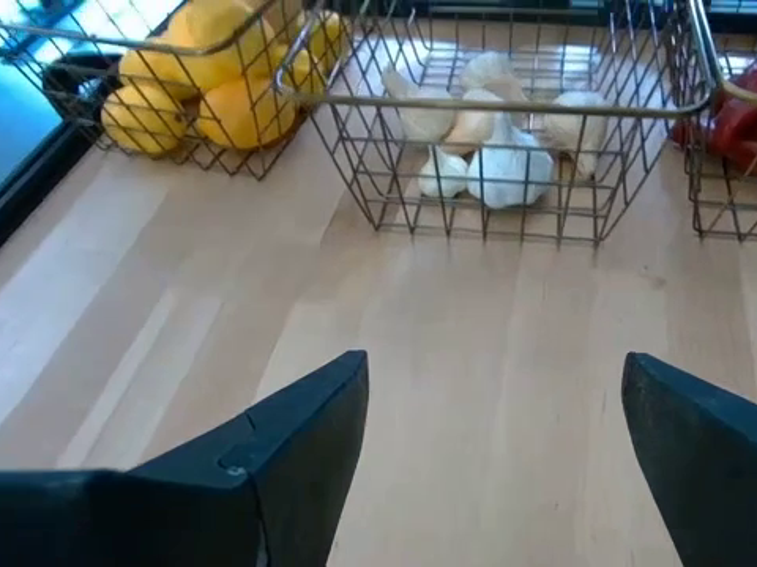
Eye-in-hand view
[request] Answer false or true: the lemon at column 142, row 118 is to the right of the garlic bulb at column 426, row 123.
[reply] False.
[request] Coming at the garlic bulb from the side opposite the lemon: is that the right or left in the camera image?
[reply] Right.
